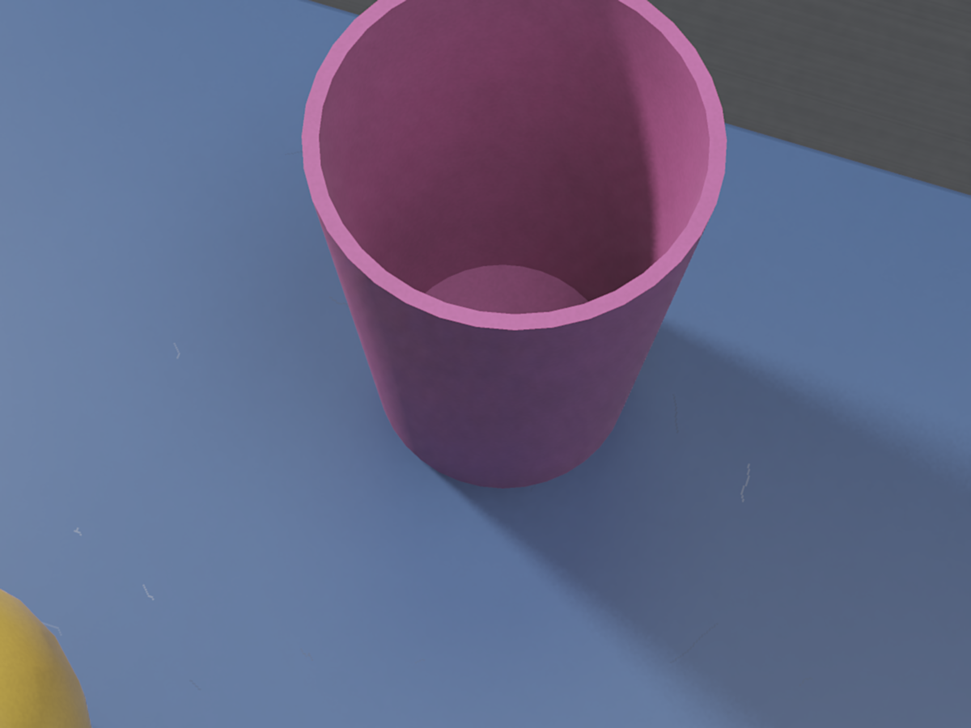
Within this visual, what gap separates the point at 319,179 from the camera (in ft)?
1.59

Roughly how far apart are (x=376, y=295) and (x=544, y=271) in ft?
0.35

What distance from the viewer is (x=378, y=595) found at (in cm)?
55.9

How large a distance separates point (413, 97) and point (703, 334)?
3.79 inches

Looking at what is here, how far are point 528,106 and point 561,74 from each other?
0.044 feet

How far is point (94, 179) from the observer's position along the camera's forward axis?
0.60 metres

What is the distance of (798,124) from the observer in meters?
0.93

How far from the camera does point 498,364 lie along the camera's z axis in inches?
19.36

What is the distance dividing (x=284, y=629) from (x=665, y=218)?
11.6 centimetres

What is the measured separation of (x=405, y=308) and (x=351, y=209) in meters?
0.05

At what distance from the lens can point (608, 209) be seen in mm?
553

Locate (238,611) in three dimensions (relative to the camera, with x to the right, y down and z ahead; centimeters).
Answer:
(-5.1, 5.1, 55.8)

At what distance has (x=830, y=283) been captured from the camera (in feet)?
1.94

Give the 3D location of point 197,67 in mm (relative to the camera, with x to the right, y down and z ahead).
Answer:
(-64, -66, 611)

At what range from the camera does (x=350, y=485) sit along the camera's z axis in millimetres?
570

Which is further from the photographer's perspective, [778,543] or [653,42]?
[778,543]

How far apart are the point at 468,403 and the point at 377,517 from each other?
5.9 centimetres

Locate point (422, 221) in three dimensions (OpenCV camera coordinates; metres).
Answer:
(-0.013, -0.029, 0.562)

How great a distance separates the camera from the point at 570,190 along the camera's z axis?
1.829 ft

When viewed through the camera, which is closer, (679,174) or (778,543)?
(679,174)
